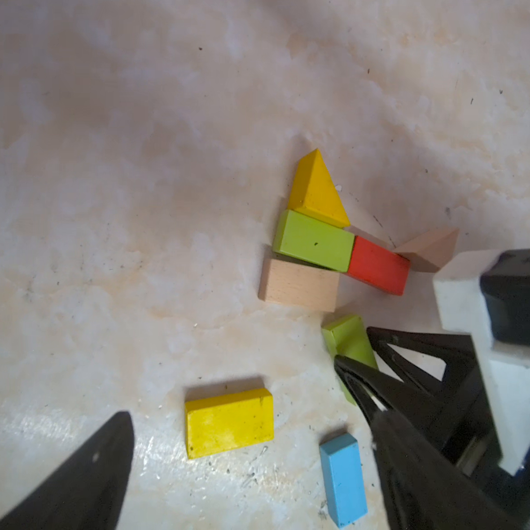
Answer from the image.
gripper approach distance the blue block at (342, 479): 7.5 centimetres
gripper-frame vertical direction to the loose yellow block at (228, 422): down
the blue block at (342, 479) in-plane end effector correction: 6.9 centimetres to the right / 16.1 centimetres down
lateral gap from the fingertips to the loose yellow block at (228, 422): 1.6 centimetres to the left
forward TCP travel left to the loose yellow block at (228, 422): 7.2 centimetres
